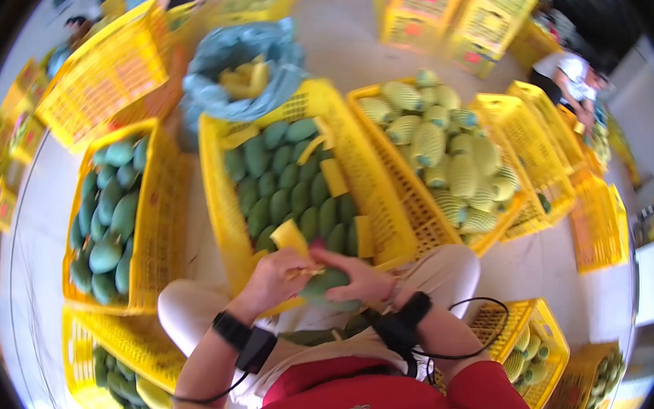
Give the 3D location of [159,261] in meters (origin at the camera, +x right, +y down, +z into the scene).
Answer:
(-0.513, 0.165, 0.575)

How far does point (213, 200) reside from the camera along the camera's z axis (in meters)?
0.511

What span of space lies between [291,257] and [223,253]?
0.252 meters

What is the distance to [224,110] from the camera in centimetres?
53.6

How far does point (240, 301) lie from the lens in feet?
0.953

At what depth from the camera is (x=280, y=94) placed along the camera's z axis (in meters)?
0.551

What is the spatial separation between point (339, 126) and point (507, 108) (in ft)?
3.369

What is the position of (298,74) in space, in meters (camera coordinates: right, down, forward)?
(-0.078, -0.344, 0.557)

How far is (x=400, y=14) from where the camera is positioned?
112.4 cm

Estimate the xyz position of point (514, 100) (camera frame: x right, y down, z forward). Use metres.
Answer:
(1.049, -0.612, 0.928)

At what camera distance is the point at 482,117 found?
76.5 centimetres

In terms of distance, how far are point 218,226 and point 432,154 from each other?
1.780 feet

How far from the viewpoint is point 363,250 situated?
0.718 meters

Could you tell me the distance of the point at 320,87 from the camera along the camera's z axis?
27.54 inches

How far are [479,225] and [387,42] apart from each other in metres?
1.424

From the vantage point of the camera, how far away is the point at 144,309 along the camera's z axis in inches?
16.98

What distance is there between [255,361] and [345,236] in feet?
1.742
